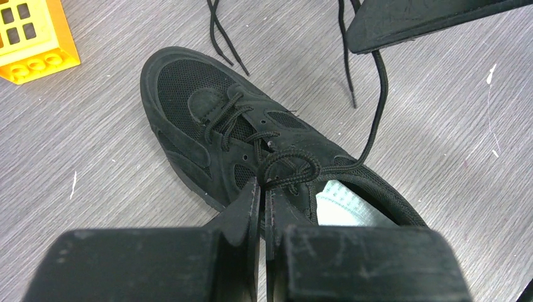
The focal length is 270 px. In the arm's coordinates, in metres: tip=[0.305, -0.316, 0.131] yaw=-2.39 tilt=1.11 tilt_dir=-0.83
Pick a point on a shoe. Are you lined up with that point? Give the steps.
Shoe: pixel (232, 138)
Going straight down, the gripper lands at: (259, 199)
Error right in the picture ~ -0.020 m
Error up in the picture ~ 0.038 m
Picture right, in the arm's axes = (cos(yaw), sin(yaw)) = (cos(-2.39), sin(-2.39)) = (-0.731, -0.683)
Picture up, in the arm's axes = (-sin(yaw), cos(yaw)) = (0.683, -0.731)
Move = error right * picture right + error up * picture up = -0.020 * (-0.731, -0.683) + 0.038 * (0.683, -0.731) = (0.041, -0.014) m
New position = tip + move = (0.305, -0.316) + (0.041, -0.014) = (0.346, -0.330) m
Length of the move = sqrt(0.041**2 + (-0.014)**2) = 0.043 m
Lined up (within 0.02 m)? 0.043 >= 0.02, so no
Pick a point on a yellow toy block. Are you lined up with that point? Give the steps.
Yellow toy block: pixel (38, 47)
Going straight down, the gripper lands at: (259, 199)
Error right in the picture ~ -0.201 m
Error up in the picture ~ 0.132 m
Picture right, in the arm's axes = (cos(yaw), sin(yaw)) = (cos(-2.39), sin(-2.39)) = (-0.731, -0.683)
Picture up, in the arm's axes = (-sin(yaw), cos(yaw)) = (0.683, -0.731)
Move = error right * picture right + error up * picture up = -0.201 * (-0.731, -0.683) + 0.132 * (0.683, -0.731) = (0.237, 0.041) m
New position = tip + move = (0.305, -0.316) + (0.237, 0.041) = (0.542, -0.275) m
Length of the move = sqrt(0.237**2 + 0.041**2) = 0.241 m
Lined up (within 0.02 m)? 0.241 >= 0.02, so no
